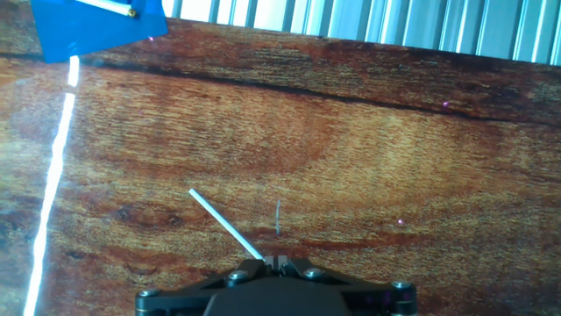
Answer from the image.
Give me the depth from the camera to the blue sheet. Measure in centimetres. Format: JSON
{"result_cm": 42.7}
